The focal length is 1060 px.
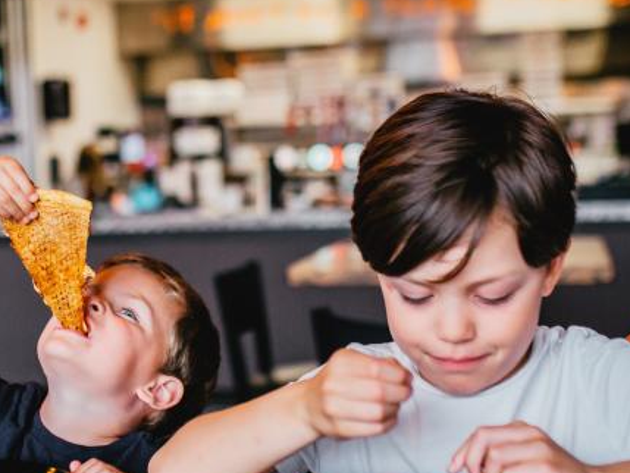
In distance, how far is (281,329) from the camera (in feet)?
16.8

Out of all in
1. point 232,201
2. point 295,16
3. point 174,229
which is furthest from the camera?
point 295,16

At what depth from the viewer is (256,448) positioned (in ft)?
4.17

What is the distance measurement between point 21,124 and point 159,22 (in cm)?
184

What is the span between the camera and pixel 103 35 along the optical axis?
8247 mm

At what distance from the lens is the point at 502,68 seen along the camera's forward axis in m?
7.93

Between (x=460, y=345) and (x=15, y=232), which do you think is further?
(x=15, y=232)

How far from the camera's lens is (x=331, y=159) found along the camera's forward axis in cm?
739

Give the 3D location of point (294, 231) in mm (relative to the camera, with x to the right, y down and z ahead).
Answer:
(-98, -24, 4976)

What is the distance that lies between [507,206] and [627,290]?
11.9ft

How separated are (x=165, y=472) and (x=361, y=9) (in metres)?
6.91

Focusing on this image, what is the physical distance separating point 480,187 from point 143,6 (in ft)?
24.4

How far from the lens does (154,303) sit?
5.37 ft

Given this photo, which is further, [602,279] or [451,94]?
[602,279]

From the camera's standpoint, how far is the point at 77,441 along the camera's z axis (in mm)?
1646

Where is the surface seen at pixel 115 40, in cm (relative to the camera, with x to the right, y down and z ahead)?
(-161, -158, 839)

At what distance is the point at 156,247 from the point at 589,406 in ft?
12.5

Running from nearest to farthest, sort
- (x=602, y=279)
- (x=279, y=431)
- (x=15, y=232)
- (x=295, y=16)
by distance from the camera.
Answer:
(x=279, y=431), (x=15, y=232), (x=602, y=279), (x=295, y=16)

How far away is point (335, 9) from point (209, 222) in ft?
10.9

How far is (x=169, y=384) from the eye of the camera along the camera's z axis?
165cm

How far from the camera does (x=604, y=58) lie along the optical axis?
7.81m

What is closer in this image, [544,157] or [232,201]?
[544,157]

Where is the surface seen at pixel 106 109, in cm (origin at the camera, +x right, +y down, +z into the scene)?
(-164, -100, 823)
